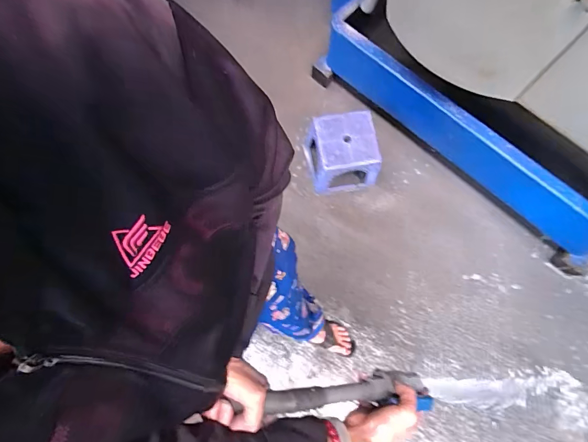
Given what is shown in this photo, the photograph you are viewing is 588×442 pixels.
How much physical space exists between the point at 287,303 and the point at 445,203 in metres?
1.018

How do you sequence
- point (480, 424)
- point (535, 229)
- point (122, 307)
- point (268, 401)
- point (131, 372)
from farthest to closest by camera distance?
point (535, 229) > point (480, 424) > point (268, 401) > point (131, 372) > point (122, 307)

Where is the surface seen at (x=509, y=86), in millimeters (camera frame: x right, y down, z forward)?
(614, -383, 1044)

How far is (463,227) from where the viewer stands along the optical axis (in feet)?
4.845

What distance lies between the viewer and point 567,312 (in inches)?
53.79

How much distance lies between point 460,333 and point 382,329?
288 mm

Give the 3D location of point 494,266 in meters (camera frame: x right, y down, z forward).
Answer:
(0.779, 0.178, 1.423)

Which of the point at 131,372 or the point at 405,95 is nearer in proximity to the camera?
the point at 131,372

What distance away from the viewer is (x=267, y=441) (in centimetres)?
38.0

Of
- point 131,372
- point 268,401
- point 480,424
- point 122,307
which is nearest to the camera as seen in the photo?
point 122,307

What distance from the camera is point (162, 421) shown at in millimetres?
279

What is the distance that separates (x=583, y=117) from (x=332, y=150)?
720 millimetres

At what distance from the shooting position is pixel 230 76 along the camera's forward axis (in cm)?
25.2

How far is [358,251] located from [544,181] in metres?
0.663

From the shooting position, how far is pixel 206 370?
298 millimetres

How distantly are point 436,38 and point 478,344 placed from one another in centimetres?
105.6

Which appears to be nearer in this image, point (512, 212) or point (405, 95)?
point (405, 95)

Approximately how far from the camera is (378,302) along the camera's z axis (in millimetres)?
1391

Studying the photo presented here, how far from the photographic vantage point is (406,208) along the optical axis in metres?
1.500

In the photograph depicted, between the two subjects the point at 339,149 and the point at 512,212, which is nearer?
the point at 339,149

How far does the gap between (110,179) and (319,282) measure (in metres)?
1.285

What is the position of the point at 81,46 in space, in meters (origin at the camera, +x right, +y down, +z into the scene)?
(-0.085, -0.070, 0.146)

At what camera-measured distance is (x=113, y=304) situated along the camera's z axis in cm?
21.1
